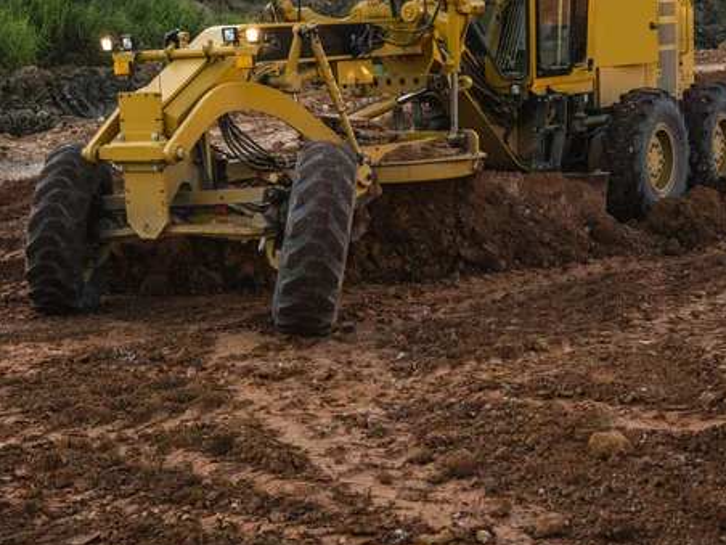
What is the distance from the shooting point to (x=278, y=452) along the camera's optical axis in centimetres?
598

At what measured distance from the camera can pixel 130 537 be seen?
5167mm

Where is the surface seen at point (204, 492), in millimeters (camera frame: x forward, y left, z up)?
(5571, 625, -869)

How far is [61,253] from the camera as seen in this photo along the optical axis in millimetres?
8531

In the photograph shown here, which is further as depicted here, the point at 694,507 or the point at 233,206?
the point at 233,206

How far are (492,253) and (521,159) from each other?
1.75 metres

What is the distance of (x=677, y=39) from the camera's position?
41.7 ft

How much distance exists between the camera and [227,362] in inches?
297

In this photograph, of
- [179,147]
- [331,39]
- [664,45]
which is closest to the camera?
[179,147]

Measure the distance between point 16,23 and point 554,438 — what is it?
13.6m

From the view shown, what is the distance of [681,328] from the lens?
26.3 feet

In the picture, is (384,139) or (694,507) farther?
(384,139)

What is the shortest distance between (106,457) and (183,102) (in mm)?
2800

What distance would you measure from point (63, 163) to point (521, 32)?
393cm

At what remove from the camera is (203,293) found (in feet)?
30.8

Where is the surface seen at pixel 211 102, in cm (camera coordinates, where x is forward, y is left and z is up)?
(806, 87, 97)

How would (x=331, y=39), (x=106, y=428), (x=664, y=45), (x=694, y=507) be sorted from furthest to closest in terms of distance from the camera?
(x=664, y=45) > (x=331, y=39) > (x=106, y=428) > (x=694, y=507)

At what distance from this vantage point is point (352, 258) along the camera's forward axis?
9587 millimetres

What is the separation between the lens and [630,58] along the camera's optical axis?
12.0 metres

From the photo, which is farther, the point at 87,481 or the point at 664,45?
the point at 664,45

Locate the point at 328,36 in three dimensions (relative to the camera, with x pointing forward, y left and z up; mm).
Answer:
(9350, 229, 1564)

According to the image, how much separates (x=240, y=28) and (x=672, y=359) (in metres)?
3.19

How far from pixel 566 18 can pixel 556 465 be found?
20.1 feet
